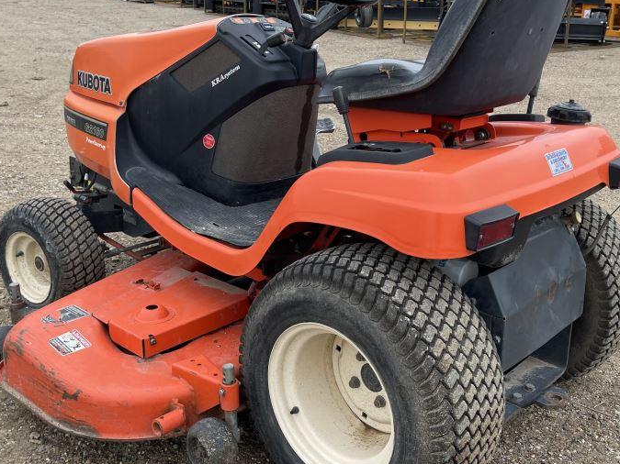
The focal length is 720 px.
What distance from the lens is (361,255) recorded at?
6.63 feet

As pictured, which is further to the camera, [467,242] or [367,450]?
[367,450]

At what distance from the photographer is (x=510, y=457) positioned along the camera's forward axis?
2.49m

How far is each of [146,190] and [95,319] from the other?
565mm

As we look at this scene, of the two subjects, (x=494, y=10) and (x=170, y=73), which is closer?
(x=494, y=10)

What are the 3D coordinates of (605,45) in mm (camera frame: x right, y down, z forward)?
(5529, -3493, 13228)

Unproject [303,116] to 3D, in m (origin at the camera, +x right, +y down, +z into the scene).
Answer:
(-0.02, -0.46, 2.81)

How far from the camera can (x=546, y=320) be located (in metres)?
2.29

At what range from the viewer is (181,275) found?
2.89 metres

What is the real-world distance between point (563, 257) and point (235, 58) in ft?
4.44

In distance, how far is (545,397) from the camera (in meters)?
2.42

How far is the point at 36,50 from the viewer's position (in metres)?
12.1

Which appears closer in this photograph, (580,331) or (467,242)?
(467,242)

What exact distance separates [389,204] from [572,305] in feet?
3.08

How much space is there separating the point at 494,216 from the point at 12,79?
30.0ft

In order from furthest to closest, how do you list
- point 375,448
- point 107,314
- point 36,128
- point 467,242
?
1. point 36,128
2. point 107,314
3. point 375,448
4. point 467,242

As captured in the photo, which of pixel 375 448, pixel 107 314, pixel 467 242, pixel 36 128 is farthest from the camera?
pixel 36 128

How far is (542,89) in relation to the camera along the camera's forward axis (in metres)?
9.19

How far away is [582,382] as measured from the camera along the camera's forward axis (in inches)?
115

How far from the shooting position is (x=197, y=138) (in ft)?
9.39

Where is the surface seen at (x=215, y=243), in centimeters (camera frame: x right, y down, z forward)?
(-33, 4, 256)

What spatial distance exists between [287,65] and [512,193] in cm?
107

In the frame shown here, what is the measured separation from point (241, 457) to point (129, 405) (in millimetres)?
446
